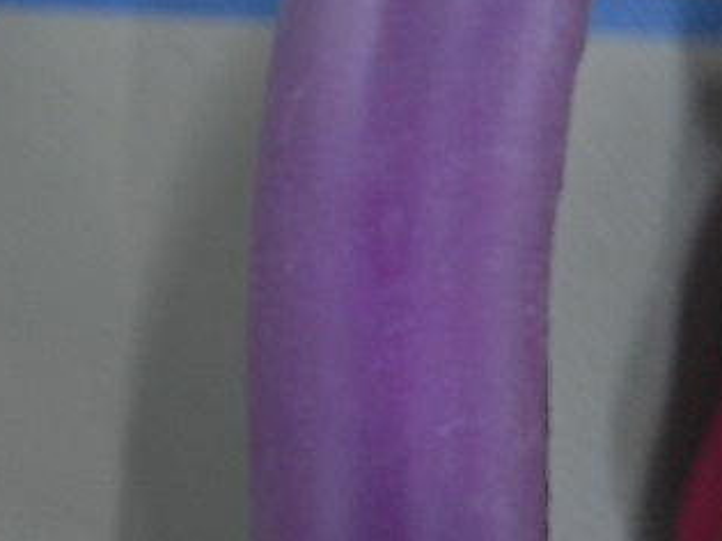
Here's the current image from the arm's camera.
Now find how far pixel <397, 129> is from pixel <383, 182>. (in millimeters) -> around 6 mm
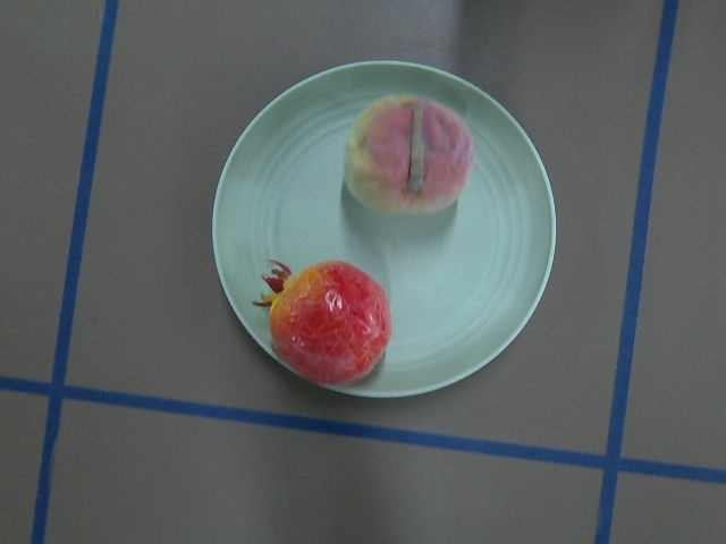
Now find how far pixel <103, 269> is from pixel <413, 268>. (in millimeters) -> around 226 mm
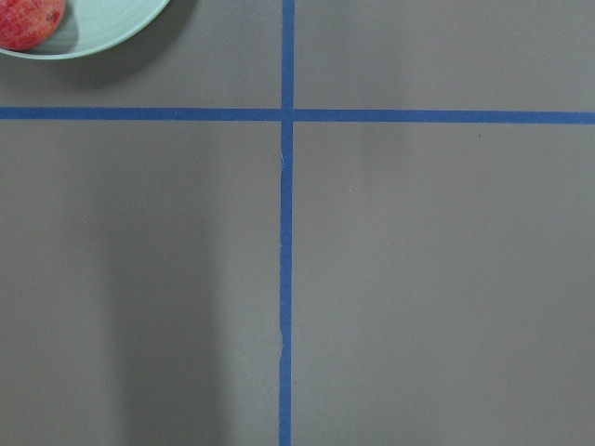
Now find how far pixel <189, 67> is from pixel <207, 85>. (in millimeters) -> around 21 mm
